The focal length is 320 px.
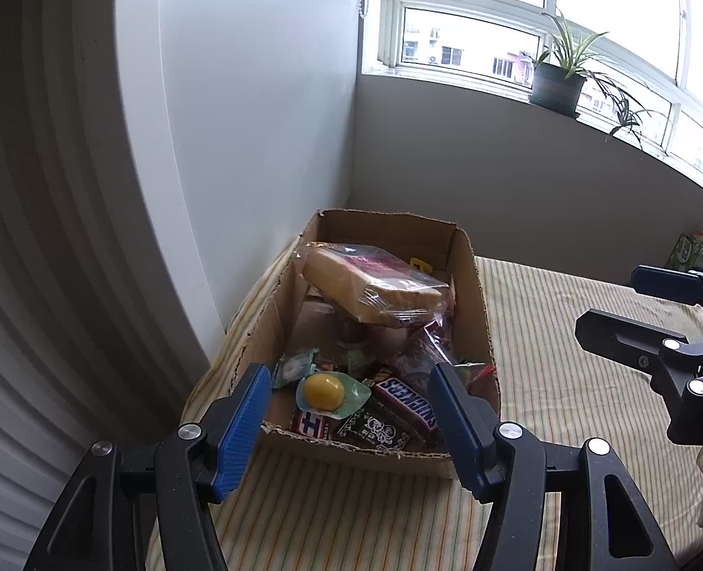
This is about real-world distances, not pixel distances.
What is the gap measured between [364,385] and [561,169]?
76.3 centimetres

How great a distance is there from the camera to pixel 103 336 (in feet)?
0.786

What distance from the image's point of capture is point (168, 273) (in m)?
0.173

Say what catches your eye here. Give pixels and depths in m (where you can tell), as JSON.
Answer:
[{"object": "small green-wrapped candy", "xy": [291, 368], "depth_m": 0.237}, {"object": "window sill", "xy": [460, 77]}, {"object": "dark printed packet", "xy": [374, 432], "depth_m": 0.208}, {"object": "potted plant", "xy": [559, 78], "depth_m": 0.510}, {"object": "round yellow jelly cup", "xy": [325, 391], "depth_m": 0.206}, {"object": "cardboard box", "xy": [481, 315], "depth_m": 0.243}]

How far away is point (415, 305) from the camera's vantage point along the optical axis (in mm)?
238

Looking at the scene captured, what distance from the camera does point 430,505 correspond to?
7.05 inches

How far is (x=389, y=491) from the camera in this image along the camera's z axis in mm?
188

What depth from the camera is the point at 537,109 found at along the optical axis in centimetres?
57.2

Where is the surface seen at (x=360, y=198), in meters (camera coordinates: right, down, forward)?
(0.025, -0.230, 0.826)

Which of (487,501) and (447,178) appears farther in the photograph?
(447,178)

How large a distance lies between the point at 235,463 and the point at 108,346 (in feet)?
0.897

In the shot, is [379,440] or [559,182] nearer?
[379,440]

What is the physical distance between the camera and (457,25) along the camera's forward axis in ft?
3.282

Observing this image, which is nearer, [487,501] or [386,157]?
[487,501]

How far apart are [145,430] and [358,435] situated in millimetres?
293

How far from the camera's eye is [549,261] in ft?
2.669

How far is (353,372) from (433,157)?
0.632 m

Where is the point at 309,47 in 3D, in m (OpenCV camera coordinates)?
(-0.054, -0.314, 0.334)
